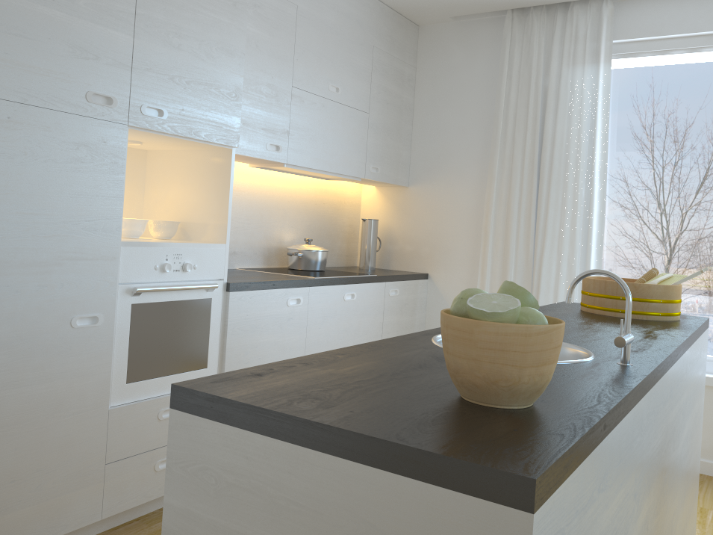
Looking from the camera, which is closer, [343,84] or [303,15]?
[303,15]

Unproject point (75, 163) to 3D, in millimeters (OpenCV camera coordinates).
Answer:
(-958, -355, 2224)

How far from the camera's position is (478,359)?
3.45 feet

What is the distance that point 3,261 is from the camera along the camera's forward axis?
2.05 metres

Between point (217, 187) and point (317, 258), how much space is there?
1.18 metres

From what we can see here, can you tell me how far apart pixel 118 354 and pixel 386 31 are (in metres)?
2.80

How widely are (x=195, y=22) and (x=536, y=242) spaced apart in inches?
97.0

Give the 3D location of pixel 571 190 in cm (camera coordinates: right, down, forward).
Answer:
(131, -47, 401)

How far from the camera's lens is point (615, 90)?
403 centimetres

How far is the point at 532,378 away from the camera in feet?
3.45

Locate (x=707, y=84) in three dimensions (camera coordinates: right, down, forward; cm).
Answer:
(202, -105, 377)

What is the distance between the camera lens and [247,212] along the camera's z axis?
3858 millimetres

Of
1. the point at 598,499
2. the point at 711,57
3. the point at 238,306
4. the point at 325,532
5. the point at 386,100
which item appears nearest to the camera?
the point at 325,532

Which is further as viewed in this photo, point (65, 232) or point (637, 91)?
point (637, 91)

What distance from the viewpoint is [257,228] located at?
3.94 m

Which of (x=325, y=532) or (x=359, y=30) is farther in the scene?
(x=359, y=30)

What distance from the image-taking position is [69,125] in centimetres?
219

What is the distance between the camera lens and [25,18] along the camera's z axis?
202 cm

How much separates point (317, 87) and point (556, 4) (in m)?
1.66

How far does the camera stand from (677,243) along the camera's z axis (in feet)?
12.7

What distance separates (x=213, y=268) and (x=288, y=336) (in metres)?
0.64

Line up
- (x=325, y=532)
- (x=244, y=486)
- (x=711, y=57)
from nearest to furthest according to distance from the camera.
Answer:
(x=325, y=532)
(x=244, y=486)
(x=711, y=57)

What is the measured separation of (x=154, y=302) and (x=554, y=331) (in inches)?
75.1
